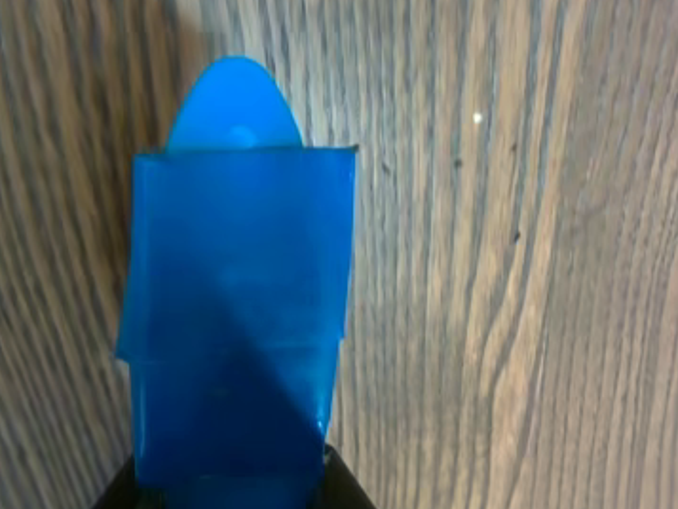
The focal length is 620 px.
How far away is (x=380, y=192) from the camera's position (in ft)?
0.40

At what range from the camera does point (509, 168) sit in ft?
0.43

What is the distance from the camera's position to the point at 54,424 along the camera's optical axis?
11.0 centimetres

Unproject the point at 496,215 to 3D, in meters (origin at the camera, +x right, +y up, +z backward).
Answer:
(0.033, 0.008, -0.137)

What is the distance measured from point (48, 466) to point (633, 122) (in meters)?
0.14

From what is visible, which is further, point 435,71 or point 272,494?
point 435,71

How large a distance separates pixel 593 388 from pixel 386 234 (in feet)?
0.31

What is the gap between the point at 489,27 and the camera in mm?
115

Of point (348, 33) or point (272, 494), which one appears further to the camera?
point (348, 33)

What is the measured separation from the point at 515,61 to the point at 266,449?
0.09 m

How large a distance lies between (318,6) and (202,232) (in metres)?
0.05

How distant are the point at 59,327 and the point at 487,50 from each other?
9.1 centimetres

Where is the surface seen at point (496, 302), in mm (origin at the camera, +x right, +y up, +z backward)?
(36, -11, -149)

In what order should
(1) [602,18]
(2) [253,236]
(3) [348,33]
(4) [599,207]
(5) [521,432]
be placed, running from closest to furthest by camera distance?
(2) [253,236] < (3) [348,33] < (1) [602,18] < (4) [599,207] < (5) [521,432]

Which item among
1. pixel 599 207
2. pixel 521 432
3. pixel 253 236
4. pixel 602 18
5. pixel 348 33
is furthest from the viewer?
pixel 521 432

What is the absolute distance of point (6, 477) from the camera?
0.364 feet

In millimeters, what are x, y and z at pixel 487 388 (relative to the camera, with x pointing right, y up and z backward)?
(36, -34, -162)

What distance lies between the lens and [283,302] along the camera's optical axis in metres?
0.07

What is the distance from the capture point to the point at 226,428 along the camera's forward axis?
71mm

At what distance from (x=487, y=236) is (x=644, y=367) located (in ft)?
0.28

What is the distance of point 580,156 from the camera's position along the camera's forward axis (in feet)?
0.46

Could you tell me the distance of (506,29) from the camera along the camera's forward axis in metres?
0.12

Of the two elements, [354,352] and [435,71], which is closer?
[435,71]
